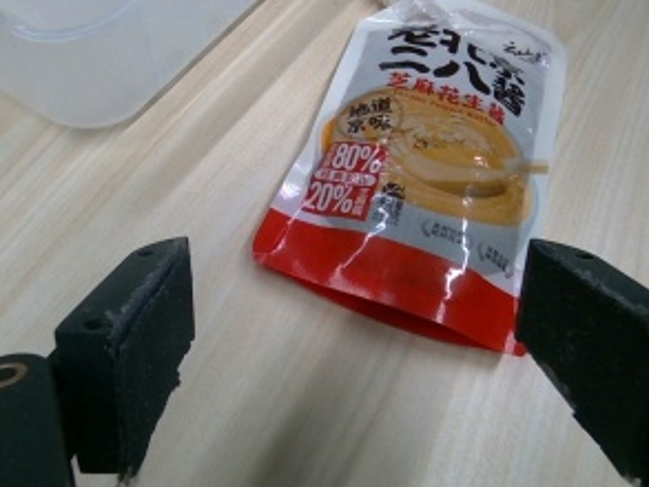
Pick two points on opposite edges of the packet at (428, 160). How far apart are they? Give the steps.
Physical span ≈ 8.8 cm
Opposite edges: (318, 113), (540, 208)
Span in the image = √((540 - 318)² + (208 - 113)²) = 241 px
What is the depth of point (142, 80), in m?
0.163
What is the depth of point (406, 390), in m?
0.147
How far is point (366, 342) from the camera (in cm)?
15.2
